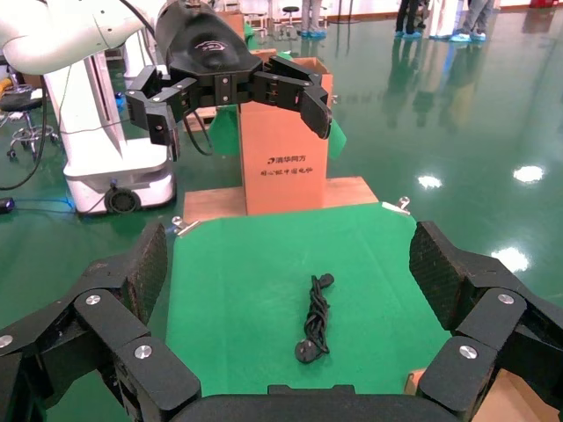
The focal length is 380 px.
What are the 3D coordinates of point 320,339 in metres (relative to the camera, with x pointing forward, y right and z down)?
(0.680, 0.068, 0.229)

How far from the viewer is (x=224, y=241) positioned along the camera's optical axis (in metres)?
0.928

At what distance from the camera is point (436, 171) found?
2544 mm

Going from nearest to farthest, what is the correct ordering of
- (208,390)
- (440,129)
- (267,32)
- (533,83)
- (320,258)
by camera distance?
1. (208,390)
2. (320,258)
3. (440,129)
4. (533,83)
5. (267,32)

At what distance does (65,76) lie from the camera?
191.1 cm

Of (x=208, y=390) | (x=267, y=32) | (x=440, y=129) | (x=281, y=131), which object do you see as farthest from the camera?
(x=267, y=32)

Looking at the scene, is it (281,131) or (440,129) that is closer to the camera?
(281,131)

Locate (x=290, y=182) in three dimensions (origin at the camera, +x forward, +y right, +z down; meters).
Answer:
(1.932, 0.043, -0.142)

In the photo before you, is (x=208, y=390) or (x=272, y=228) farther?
(x=272, y=228)

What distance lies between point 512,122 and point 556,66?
1.992 metres

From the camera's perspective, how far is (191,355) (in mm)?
658

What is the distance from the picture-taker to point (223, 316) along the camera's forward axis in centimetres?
73.4

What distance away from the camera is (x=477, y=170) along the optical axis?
254.4 centimetres

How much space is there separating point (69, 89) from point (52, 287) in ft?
3.341

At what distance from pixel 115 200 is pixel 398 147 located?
197.6cm

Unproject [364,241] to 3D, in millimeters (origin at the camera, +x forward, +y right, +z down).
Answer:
(925, 197, 73)

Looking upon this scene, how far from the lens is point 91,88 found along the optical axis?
1977 millimetres

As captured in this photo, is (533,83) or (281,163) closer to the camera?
(281,163)

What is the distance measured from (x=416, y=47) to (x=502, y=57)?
1.071 meters

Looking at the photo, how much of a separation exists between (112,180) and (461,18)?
17.432 ft

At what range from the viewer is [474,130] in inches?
120.53

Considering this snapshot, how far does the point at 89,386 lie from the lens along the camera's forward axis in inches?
54.32

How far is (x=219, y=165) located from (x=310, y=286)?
2.058m
